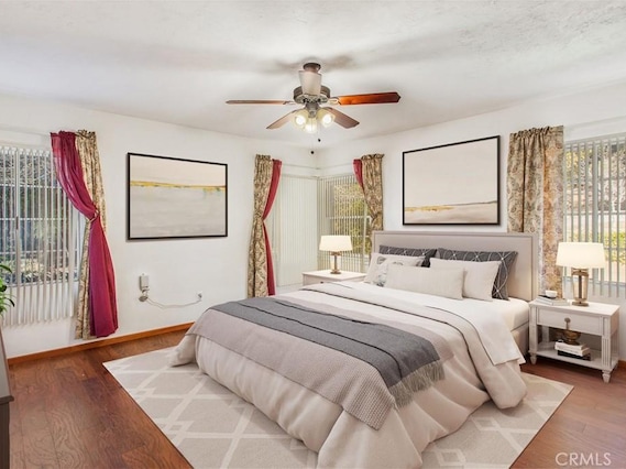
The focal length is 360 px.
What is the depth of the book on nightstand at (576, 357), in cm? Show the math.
Edges: (557, 355), (591, 356)
Physical size ~ 29.2 cm
Size in pixels = sqrt((591 - 557)**2 + (356 - 355)**2) = 34 px
Distance = focal length * physical size / size in pixels = 360 * 29.2 / 34 = 309.2 cm
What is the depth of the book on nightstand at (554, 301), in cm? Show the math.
Edges: (535, 299), (569, 303)
Physical size ~ 32.0 cm
Size in pixels = sqrt((569 - 535)**2 + (303 - 299)**2) = 34 px
Distance = focal length * physical size / size in pixels = 360 * 32.0 / 34 = 338.8 cm
